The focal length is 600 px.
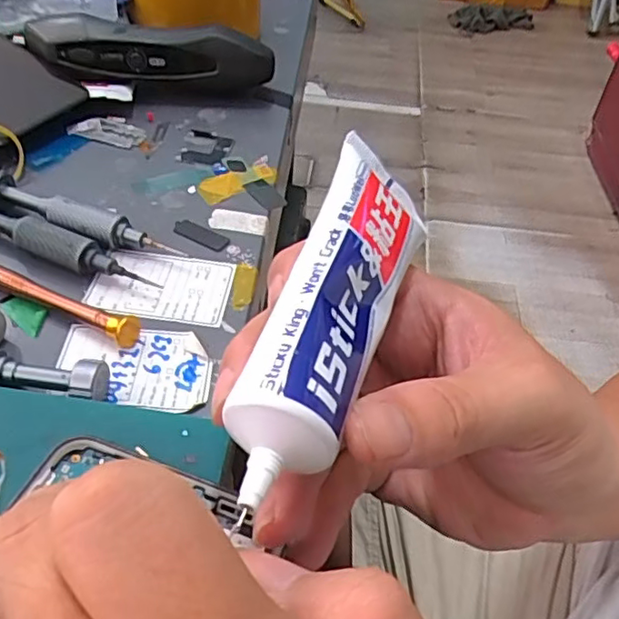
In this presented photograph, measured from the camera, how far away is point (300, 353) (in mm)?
145

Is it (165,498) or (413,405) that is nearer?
(165,498)

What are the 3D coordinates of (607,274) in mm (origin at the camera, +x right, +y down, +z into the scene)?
(681, -79, 1396)

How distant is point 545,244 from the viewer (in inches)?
58.28

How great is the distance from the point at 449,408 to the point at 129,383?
126 mm

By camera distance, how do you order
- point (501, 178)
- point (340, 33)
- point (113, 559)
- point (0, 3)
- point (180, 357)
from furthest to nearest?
point (340, 33), point (501, 178), point (0, 3), point (180, 357), point (113, 559)

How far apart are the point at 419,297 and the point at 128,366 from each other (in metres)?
0.12

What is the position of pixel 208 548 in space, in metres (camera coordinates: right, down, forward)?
(-0.017, 0.039, 0.097)

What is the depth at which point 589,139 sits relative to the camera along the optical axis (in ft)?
5.87

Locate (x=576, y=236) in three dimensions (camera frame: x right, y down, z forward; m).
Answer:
(0.658, -0.176, 1.510)

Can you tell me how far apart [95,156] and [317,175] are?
51.78 inches

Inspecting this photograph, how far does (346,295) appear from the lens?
0.17m

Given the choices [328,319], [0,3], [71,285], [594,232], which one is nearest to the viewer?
[328,319]

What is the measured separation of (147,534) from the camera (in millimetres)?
94

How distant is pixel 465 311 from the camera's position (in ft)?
0.69

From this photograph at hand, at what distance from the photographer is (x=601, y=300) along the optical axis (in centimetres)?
134.5

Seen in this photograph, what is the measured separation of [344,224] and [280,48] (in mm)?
308

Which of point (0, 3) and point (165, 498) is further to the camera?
point (0, 3)

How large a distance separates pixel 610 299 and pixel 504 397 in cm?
132.6

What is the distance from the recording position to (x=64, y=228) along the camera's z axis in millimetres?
269

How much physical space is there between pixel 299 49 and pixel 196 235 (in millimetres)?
211

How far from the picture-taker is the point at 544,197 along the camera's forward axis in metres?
1.63
